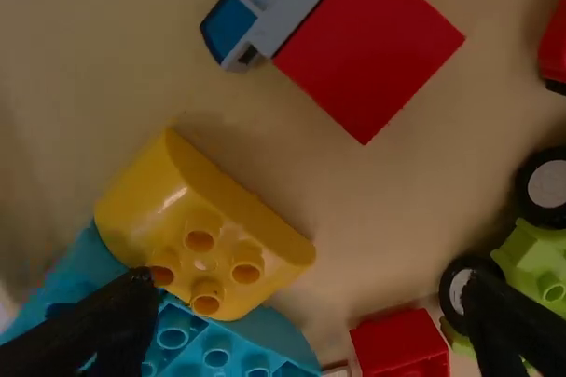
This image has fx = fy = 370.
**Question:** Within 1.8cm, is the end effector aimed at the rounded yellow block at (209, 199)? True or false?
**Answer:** false

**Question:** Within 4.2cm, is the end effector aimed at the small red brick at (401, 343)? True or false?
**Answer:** false

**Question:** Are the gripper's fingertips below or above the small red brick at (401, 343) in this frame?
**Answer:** above

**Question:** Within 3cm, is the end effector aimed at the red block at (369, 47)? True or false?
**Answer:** false

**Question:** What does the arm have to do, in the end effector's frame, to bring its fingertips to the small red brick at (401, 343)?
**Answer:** right: 3.6cm, down: 5.4cm, forward: 2.4cm

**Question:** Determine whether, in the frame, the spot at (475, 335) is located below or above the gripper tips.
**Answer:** below

